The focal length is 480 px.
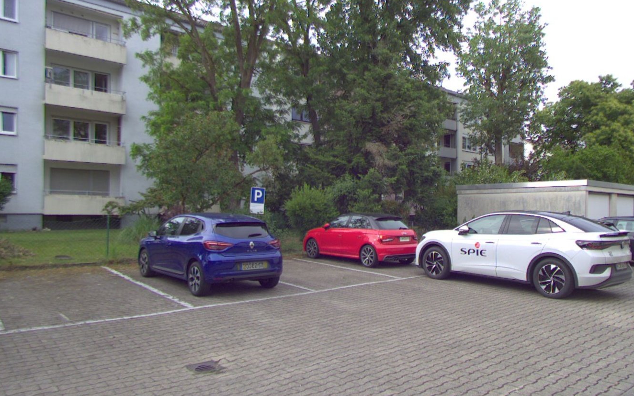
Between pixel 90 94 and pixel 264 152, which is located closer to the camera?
pixel 264 152

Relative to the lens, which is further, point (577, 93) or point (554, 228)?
point (577, 93)

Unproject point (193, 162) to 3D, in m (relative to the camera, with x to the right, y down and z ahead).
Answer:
(-3.58, -0.99, 14.13)

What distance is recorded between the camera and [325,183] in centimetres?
1914

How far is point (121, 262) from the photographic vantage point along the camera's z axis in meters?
12.4

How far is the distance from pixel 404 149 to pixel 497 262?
11097mm

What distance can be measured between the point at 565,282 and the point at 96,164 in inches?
1041

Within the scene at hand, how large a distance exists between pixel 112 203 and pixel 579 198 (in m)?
21.9

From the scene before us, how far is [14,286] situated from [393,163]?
1216cm

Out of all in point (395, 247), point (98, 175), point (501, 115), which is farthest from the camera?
point (501, 115)

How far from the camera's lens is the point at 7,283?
9641 millimetres

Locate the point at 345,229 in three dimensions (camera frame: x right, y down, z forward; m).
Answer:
(0.82, 0.85, 13.46)

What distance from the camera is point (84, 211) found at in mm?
26325

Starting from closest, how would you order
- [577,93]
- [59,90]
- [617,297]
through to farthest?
[617,297] < [59,90] < [577,93]

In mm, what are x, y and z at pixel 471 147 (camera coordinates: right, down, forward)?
(16573, -5198, 50045)

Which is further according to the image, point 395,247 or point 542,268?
point 395,247

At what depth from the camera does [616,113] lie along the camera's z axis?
38.8 meters

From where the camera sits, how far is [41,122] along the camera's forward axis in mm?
25888

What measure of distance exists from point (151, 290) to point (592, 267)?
26.3 feet

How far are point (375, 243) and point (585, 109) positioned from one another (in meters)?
37.4

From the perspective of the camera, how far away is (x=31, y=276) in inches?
407

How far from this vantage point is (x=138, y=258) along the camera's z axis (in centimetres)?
1099

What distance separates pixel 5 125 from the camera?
1137 inches
